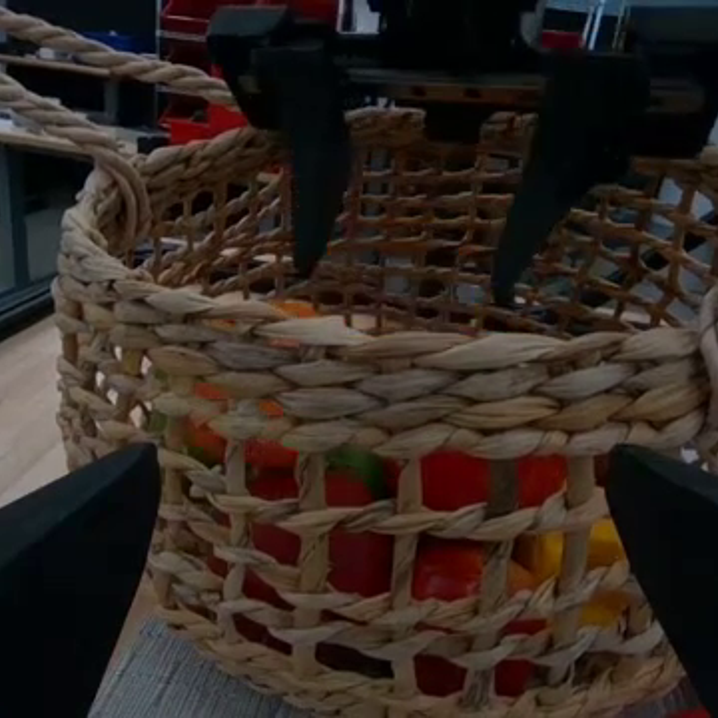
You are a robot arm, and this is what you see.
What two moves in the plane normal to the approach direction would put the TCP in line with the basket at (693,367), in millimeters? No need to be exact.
You'd go 73 mm right and 3 mm up.
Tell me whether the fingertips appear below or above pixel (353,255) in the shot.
The fingertips appear below pixel (353,255) in the shot.
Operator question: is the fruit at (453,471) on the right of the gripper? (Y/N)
Y
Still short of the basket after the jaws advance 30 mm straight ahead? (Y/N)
Y
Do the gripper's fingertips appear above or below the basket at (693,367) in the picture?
In the picture, the gripper's fingertips are below the basket at (693,367).
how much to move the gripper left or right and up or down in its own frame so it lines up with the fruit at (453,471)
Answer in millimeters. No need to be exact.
The gripper should go 20 mm right and 27 mm down.
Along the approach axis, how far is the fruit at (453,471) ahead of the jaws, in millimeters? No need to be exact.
Around 51 mm forward.
